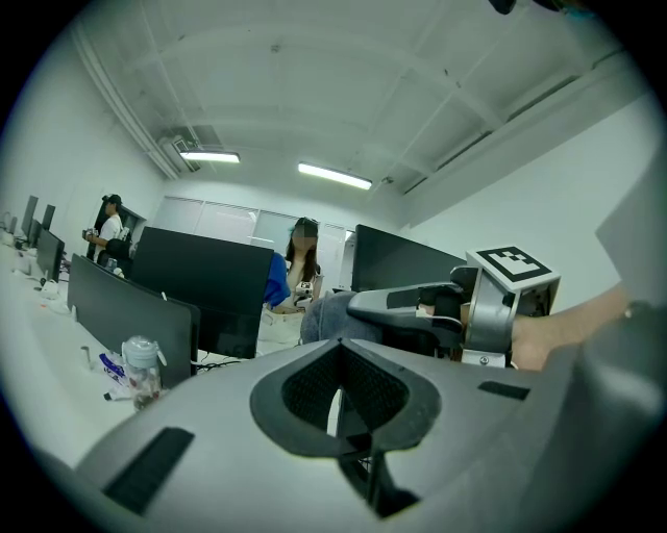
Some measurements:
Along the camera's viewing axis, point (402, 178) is 312.9cm out.
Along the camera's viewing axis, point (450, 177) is 220.4cm out.
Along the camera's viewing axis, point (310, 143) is 249.5cm out.
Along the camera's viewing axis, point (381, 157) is 261.5cm out.
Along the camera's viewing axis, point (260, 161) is 283.5cm out.
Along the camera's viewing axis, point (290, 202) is 287.3cm out.
